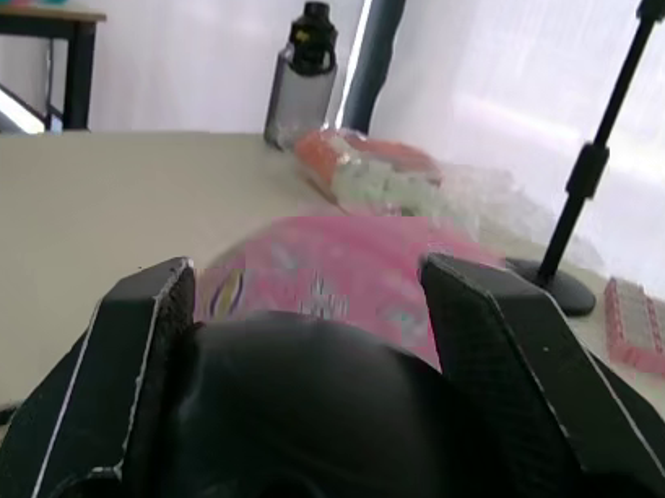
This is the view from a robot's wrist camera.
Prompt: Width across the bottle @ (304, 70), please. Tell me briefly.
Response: roughly 3.3 inches

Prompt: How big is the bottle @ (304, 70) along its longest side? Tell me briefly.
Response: 8.3 inches.

